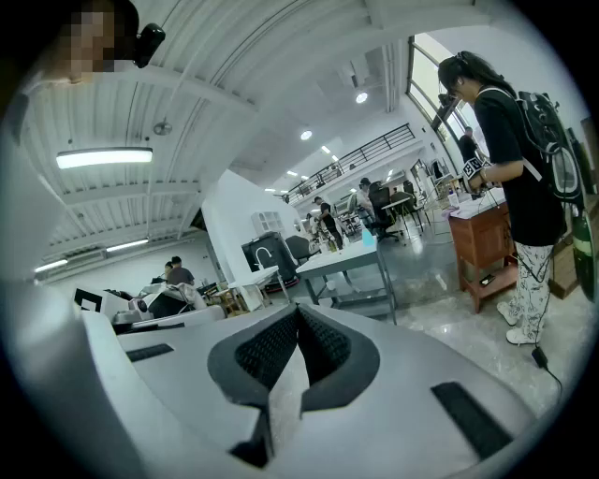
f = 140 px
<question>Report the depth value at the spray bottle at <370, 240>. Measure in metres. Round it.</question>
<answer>1.01 metres</answer>
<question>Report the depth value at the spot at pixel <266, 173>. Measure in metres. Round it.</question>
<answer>7.91 metres</answer>
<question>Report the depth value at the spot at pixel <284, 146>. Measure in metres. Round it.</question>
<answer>6.51 metres</answer>
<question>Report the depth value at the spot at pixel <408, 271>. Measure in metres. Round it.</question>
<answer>1.24 metres</answer>
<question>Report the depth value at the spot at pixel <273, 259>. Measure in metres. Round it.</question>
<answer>2.37 metres</answer>
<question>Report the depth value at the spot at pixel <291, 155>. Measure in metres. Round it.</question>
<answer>7.00 metres</answer>
